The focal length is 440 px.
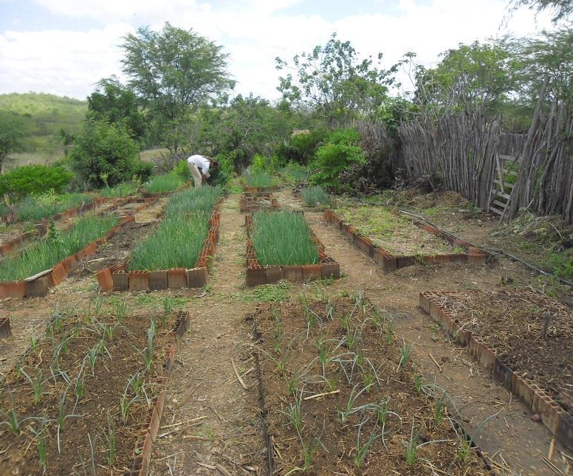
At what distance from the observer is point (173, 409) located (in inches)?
104

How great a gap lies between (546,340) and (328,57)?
53.7 feet

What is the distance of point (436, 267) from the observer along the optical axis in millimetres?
4939

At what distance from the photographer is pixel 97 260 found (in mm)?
5400

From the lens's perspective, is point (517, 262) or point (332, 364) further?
point (517, 262)

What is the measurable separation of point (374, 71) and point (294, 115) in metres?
3.78

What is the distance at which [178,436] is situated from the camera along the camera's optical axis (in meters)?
2.41

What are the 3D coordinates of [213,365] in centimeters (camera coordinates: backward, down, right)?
(-315, 92, -53)

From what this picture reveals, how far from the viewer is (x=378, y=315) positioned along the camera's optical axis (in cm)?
351

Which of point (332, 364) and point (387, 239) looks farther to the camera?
point (387, 239)

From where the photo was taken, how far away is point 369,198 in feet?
31.6

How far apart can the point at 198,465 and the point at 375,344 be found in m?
1.44

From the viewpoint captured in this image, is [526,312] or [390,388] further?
[526,312]

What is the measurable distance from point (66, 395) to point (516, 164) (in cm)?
679

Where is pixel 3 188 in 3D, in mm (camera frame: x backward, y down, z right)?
(-10404, -1185, -6776)

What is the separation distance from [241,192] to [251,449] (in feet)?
34.0

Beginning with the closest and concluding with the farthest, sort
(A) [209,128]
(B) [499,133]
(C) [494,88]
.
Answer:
(B) [499,133], (C) [494,88], (A) [209,128]

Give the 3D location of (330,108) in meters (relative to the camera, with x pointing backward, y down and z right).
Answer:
(-17.73, -5.27, 1.78)

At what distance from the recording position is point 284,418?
2.33 m

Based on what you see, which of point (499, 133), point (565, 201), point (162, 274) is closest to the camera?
point (162, 274)

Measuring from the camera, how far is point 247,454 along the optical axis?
7.40 feet

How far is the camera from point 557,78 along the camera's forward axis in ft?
24.3

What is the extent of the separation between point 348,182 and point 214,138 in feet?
26.5
